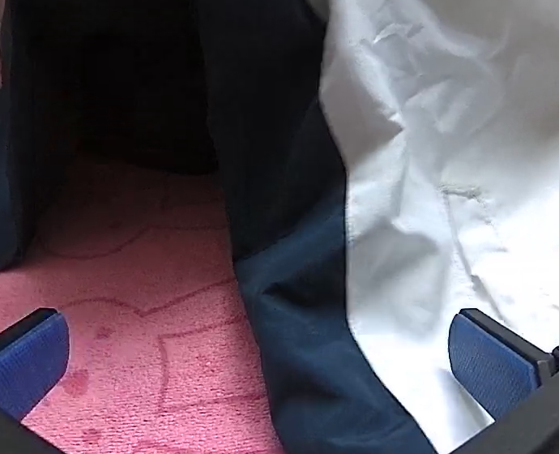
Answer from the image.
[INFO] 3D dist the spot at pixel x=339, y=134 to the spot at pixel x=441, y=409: 89 mm
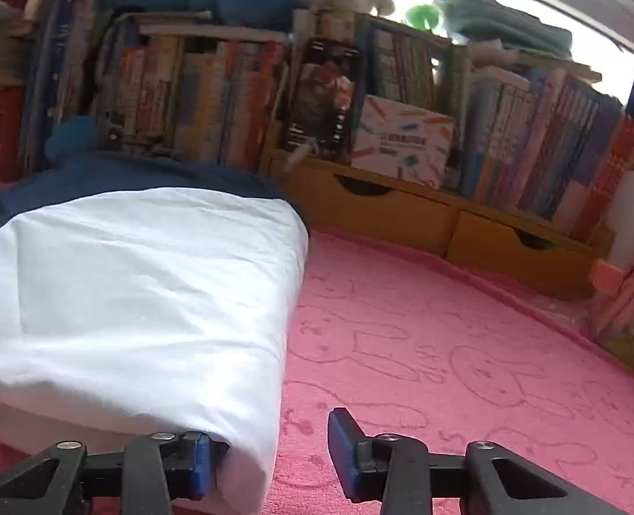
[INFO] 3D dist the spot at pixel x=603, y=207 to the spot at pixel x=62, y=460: 673 mm
